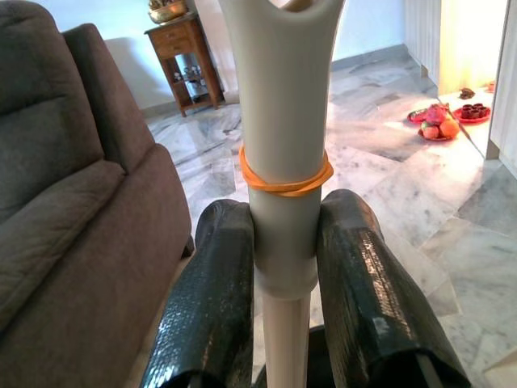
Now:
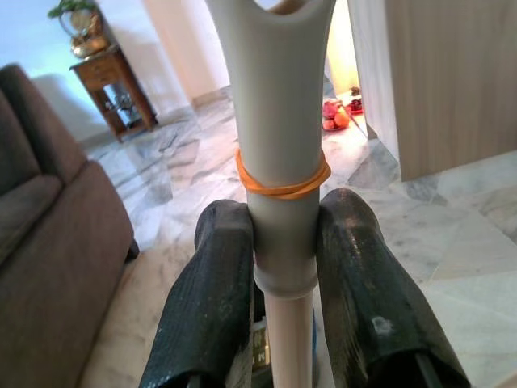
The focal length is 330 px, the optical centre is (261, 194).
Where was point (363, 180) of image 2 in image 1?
[479, 215]
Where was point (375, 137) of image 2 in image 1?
[496, 158]
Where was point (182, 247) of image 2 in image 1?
hidden
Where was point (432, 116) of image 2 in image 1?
out of view
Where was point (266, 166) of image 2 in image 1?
moved
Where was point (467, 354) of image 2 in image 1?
out of view
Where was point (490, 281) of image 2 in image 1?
out of view
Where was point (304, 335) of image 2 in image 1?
on the gripper
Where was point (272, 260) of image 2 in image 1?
on the gripper
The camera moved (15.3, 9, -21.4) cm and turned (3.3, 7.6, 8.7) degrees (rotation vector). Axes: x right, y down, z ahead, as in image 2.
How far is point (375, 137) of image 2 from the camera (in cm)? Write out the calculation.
Match in image 1: (496, 158)
Lens distortion: small
Without the rotation = (496, 158) rotated by (-3.3, -7.6, -8.7) degrees = (428, 150)
Disparity in x = 428 - 375 = 53 px
Pixels from centre = 428 - 261 = 167 px
Depth = (focal length * move right - pixels from centre * move ahead) / disparity = (330 * 15.3 - 167 * (-21.4)) / 53 = (5049 - (-3573.8)) / 53 = 8622.8 / 53 = 162.7 cm
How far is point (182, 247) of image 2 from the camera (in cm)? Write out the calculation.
Match in image 1: hidden, so can't triangulate
Estimated depth: about 142.9 cm
